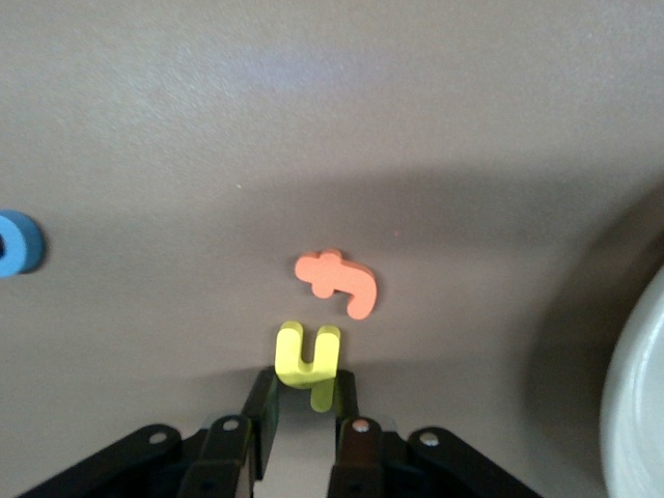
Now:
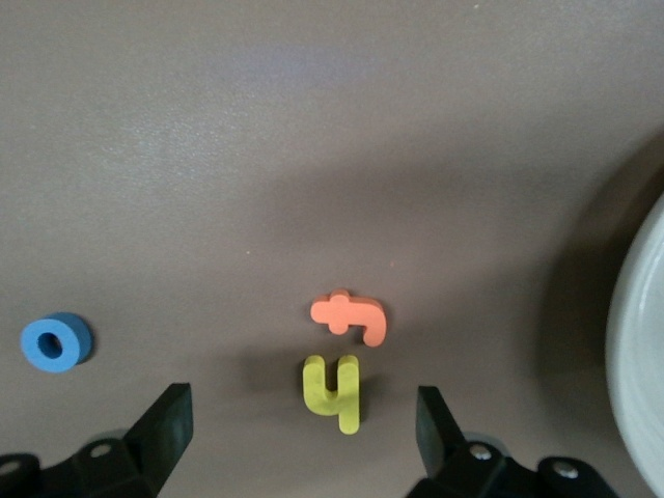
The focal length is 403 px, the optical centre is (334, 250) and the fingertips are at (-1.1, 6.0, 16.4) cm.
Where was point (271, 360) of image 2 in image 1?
[243, 314]
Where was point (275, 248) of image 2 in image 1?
[270, 187]
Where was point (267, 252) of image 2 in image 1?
[260, 190]
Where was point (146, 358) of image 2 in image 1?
[102, 282]
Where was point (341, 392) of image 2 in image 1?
[317, 365]
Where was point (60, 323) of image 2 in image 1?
[9, 222]
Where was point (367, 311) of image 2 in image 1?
[358, 278]
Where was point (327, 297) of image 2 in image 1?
[317, 253]
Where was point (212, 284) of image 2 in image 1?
[191, 214]
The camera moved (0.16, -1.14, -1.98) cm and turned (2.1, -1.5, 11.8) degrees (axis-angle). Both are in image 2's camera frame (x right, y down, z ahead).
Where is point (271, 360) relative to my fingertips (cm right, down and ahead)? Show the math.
Match in image 1: (243, 314)
Lens distortion: small
Corrected for the turn = (243, 314) rotated by (-2.1, 1.5, -11.8) degrees = (270, 345)
Parallax in y = 345 - 360 = -15 px
Pixels from centre = 345 - 250 = 95 px
Depth = (focal length * move down - pixels from centre * move ahead) / parallax = (403 * (-1.14) - 95 * (-1.98)) / (-15) = (-459.42 - (-188.1)) / (-15) = -271.32 / (-15) = 18.1 cm
Right of the camera = (x - centre x) * depth / focal length = (271 - 334) * 18.1 / 403 = -2.8 cm
Down from the camera = (y - centre y) * depth / focal length = (360 - 250) * 18.1 / 403 = 4.9 cm
From the fingertips = (right, down, depth) - fingertips = (-2.8, 4.9, 18.1) - (-1.1, 6.0, 16.4) = (-1.7, -1.1, 1.7) cm
Between the fingers? no
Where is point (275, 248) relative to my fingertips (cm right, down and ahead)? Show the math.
Match in image 1: (270, 187)
Lens distortion: small
Corrected for the turn = (270, 187) rotated by (-2.1, 1.5, -11.8) degrees = (271, 215)
Parallax in y = 215 - 248 = -33 px
Pixels from centre = 215 - 250 = -35 px
Depth = (focal length * move down - pixels from centre * move ahead) / parallax = (403 * (-1.14) - (-35) * (-1.98)) / (-33) = (-459.42 - 69.3) / (-33) = -528.72 / (-33) = 16.0 cm
Right of the camera = (x - centre x) * depth / focal length = (275 - 334) * 16.0 / 403 = -2.3 cm
Down from the camera = (y - centre y) * depth / focal length = (248 - 250) * 16.0 / 403 = -0.1 cm
From the fingertips = (right, down, depth) - fingertips = (-2.3, -0.1, 16.0) - (-1.1, 6.0, 16.4) = (-1.2, -6.1, -0.4) cm
Between the fingers? no
